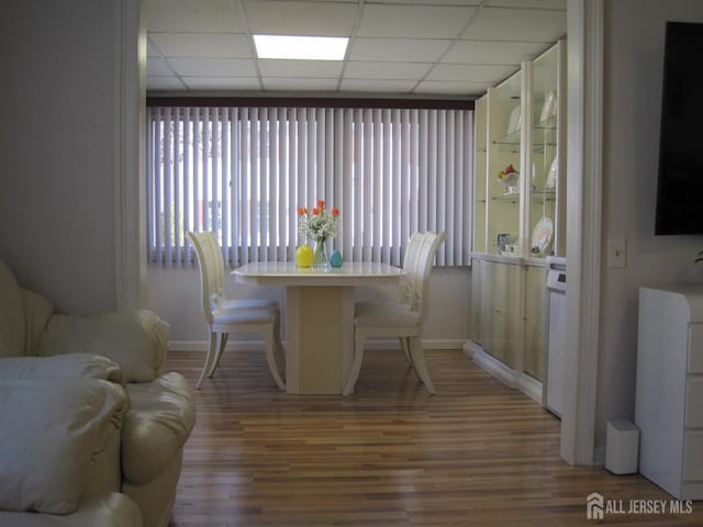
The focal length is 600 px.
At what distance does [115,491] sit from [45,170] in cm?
150

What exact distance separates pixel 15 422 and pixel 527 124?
381cm

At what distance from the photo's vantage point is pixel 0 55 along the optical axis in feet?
8.20

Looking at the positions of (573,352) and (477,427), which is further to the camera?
(477,427)

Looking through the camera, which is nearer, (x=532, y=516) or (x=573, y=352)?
(x=532, y=516)

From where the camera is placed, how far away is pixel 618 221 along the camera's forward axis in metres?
2.70

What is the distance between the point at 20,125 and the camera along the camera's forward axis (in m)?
2.52

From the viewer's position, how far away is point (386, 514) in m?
2.26

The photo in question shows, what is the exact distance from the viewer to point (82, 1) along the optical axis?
2504mm

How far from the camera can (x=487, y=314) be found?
505 centimetres

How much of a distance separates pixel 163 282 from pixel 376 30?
120 inches

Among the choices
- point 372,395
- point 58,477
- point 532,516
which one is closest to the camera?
point 58,477

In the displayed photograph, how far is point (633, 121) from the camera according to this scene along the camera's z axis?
2684mm

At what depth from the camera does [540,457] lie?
289cm

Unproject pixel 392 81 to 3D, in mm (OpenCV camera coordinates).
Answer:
(354, -1560, 5164)

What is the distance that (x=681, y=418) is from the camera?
2.38 m

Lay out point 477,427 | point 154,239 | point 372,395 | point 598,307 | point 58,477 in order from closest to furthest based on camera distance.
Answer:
point 58,477
point 598,307
point 477,427
point 372,395
point 154,239

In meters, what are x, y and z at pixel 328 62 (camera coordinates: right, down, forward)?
(-0.17, -1.52, 4.54)

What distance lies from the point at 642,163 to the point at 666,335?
780 mm

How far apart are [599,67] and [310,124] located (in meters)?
3.32

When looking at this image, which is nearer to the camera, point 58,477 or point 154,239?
point 58,477

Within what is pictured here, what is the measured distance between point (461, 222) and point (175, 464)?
13.5ft

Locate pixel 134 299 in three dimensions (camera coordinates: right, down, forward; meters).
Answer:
(-0.93, 0.15, 2.57)
